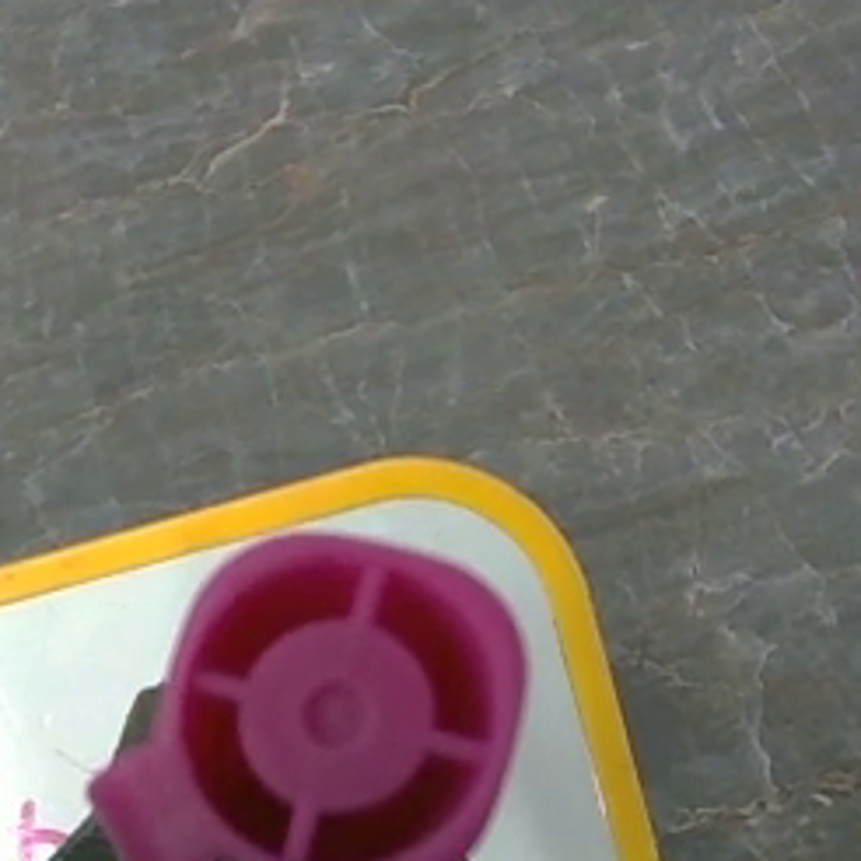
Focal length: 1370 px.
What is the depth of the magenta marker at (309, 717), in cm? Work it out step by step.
True size: about 1.9 cm
Edge pixels: (155, 717), (516, 717)
Size in the image = 516 - 155 = 361 px
Depth = focal length * true size / size in the image = 1370 * 1.9 / 361 = 7.2 cm
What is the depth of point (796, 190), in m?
0.42
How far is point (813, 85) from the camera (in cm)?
43.2
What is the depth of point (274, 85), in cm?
49.9
